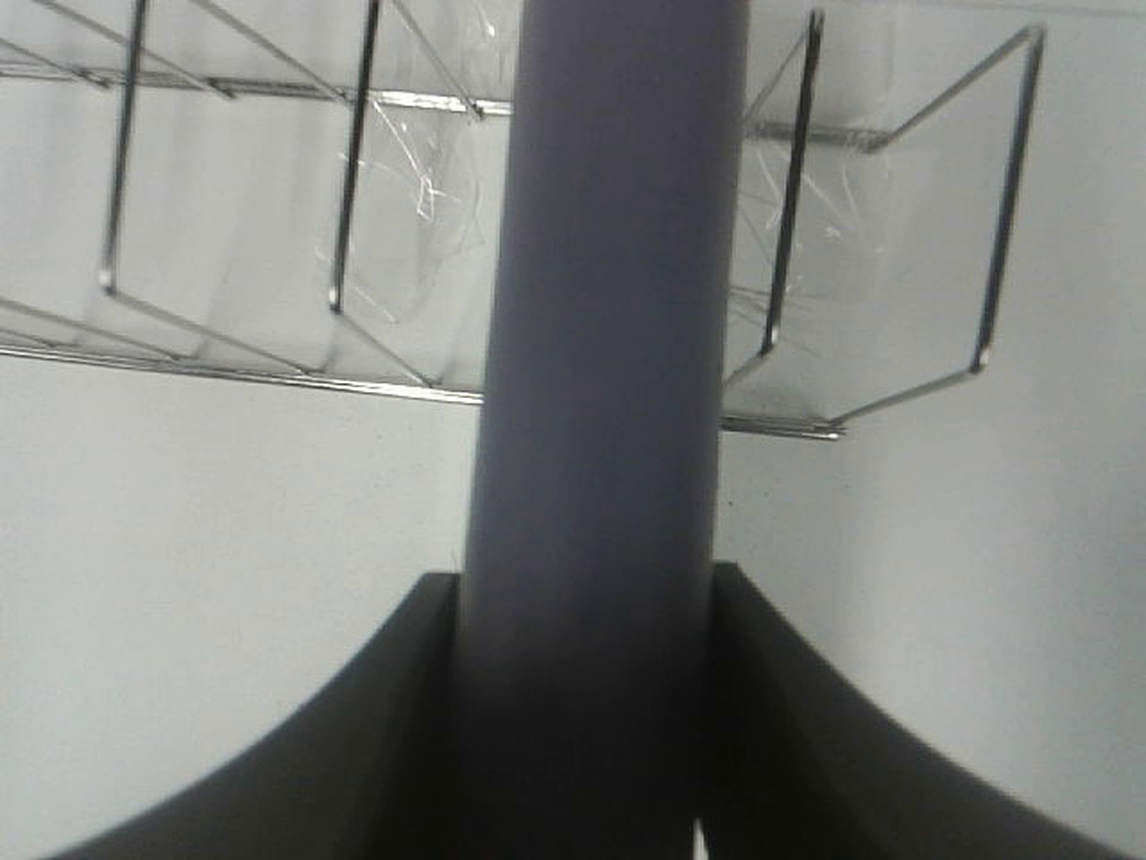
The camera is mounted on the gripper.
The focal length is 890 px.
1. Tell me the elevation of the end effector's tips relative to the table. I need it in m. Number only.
0.135
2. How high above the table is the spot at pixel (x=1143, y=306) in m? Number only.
0.000
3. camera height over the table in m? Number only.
0.256
